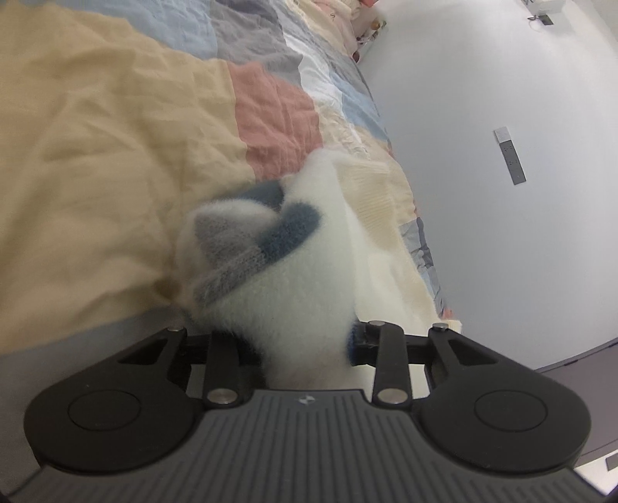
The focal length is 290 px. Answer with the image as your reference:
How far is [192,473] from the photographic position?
35 millimetres

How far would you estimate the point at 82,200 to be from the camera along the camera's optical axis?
108 millimetres

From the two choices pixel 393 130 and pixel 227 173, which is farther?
pixel 393 130

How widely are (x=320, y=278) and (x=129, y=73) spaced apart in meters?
0.18

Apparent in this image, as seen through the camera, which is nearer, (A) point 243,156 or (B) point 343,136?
(A) point 243,156

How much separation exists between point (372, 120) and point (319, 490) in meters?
0.77

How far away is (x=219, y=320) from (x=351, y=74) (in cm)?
80.7

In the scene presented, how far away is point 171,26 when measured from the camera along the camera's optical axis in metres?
0.19

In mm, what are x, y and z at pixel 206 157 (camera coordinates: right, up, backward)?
(-70, 58, -182)

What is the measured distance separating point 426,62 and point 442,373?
6.399ft

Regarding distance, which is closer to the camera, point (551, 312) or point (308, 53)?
point (308, 53)

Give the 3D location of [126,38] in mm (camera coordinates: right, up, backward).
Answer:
(-137, 153, -142)

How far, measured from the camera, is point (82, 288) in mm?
100

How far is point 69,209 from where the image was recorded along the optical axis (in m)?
0.10

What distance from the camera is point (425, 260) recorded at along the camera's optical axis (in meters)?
0.76

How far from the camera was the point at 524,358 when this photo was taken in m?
1.39

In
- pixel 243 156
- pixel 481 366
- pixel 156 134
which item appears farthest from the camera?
pixel 243 156

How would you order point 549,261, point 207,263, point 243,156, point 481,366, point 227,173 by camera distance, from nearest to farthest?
point 481,366
point 207,263
point 227,173
point 243,156
point 549,261

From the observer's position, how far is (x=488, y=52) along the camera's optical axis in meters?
1.24

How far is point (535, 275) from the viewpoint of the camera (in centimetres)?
133.3

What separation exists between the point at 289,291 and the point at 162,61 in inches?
7.80

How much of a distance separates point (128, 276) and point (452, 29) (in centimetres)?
210.2

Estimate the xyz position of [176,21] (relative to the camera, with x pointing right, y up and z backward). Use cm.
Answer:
(-13.2, 22.2, -20.1)
